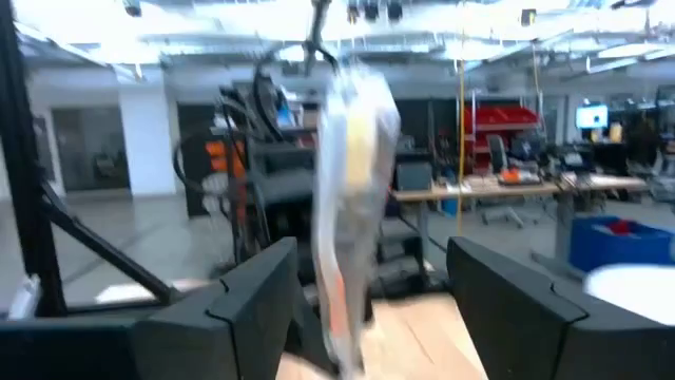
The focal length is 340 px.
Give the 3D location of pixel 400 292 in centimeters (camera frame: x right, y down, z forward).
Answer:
(11.8, 19.7, 66.0)

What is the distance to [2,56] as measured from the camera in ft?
1.670

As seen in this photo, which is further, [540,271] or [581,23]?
[581,23]

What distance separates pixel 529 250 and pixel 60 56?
6.594m

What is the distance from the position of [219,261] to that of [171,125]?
3.050 m

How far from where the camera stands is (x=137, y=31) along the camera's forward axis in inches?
179.01

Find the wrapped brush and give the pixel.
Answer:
(348,211)

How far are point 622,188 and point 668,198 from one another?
0.958 meters

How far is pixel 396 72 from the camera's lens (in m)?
5.030

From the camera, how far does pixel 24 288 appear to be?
549 mm

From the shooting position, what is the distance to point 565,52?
4.747 meters

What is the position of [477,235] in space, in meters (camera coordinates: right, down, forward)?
(1.477, 0.476, 3.632)

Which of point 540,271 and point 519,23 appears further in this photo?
point 519,23

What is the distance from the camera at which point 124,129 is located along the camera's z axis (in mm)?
5170

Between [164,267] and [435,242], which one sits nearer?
[164,267]

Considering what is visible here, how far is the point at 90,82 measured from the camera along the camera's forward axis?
5011 mm

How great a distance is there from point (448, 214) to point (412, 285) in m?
4.093

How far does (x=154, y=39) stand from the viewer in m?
4.708
